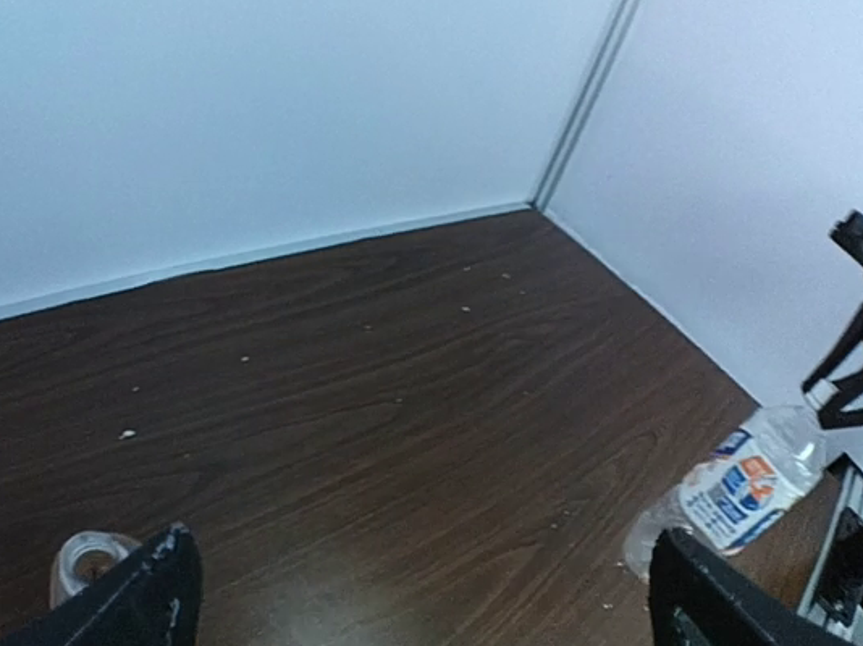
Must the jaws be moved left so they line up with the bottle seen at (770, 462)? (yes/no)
No.

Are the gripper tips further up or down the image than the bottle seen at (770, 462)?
Down.

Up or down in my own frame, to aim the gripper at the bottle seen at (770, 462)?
Down.

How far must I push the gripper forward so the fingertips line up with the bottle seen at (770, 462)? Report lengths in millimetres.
154 mm.

